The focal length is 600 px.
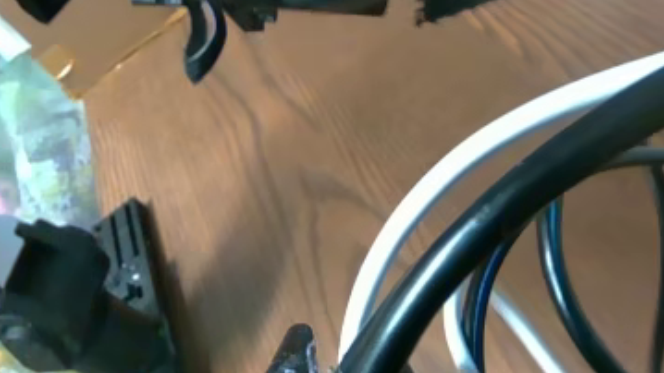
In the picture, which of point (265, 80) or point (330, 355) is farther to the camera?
point (265, 80)

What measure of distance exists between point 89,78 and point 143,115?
19.7 centimetres

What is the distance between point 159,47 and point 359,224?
0.540m

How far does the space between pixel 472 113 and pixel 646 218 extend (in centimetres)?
17.1

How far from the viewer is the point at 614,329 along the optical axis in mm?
358

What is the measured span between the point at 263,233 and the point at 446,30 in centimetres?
26.9

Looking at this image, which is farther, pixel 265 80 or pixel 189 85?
pixel 189 85

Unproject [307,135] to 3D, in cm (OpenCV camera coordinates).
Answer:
(-2.4, -5.1, 59.9)

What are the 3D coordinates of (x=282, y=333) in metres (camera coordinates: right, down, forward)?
(-0.039, 0.114, 0.472)

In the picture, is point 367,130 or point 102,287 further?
point 367,130

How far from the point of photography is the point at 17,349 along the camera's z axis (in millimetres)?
385

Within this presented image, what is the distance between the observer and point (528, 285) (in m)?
0.399

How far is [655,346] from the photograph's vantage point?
342 mm

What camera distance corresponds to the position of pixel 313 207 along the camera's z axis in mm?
538

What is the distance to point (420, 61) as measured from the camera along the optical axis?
0.586 m

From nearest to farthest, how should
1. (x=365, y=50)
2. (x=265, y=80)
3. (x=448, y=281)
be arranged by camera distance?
(x=448, y=281), (x=365, y=50), (x=265, y=80)

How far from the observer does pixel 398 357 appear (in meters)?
0.075

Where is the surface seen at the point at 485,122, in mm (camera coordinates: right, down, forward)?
(127, -53, 500)

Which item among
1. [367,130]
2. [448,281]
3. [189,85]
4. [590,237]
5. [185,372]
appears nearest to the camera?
[448,281]

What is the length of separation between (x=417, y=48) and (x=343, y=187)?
0.171 metres

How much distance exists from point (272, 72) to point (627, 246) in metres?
0.440

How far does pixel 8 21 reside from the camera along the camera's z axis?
83.4 cm

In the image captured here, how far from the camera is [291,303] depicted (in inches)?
19.11
